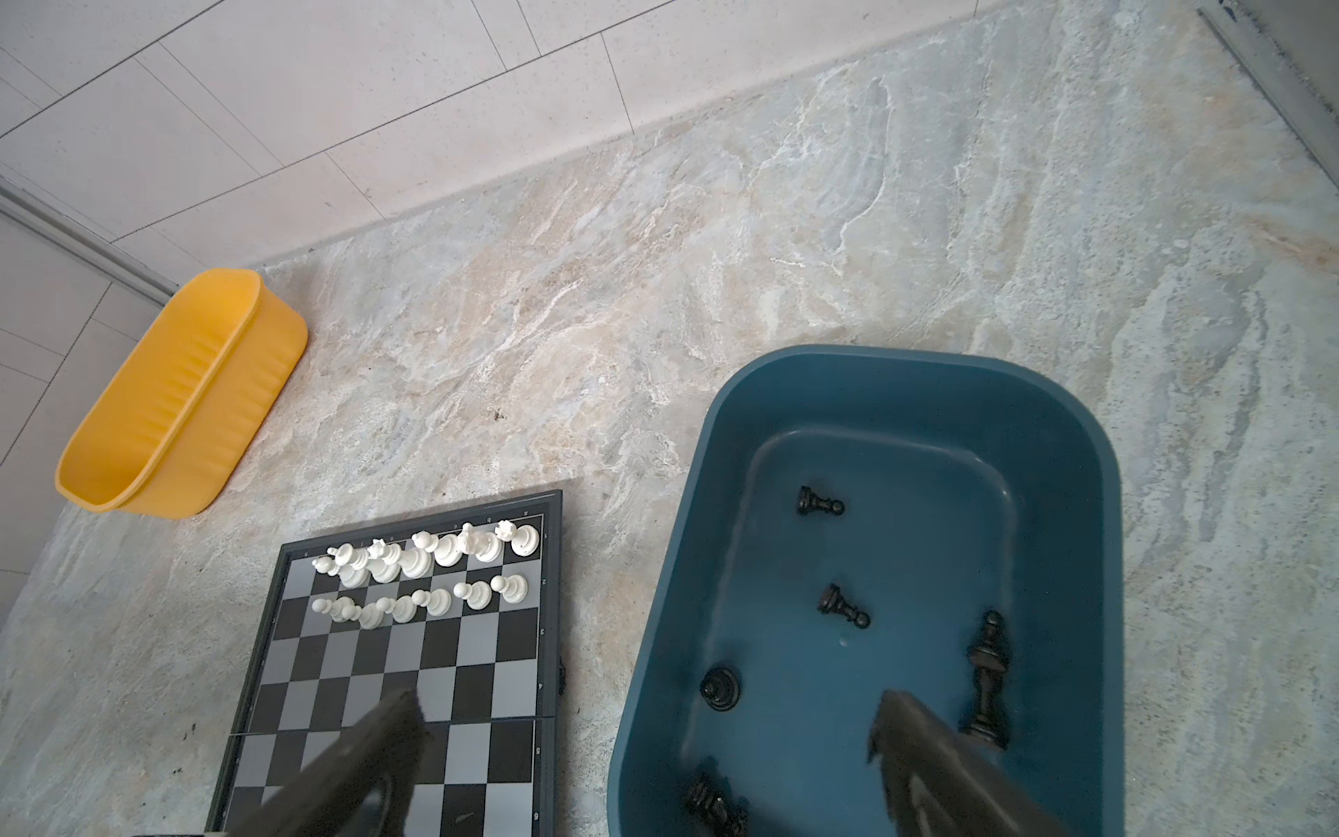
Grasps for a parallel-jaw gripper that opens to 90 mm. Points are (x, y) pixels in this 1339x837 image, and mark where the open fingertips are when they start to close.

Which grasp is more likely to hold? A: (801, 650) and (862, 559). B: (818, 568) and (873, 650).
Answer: A

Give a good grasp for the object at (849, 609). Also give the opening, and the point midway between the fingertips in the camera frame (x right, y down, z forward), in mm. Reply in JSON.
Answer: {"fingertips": [[821, 631], [845, 578]], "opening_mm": 29, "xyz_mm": [100, 76, 249]}

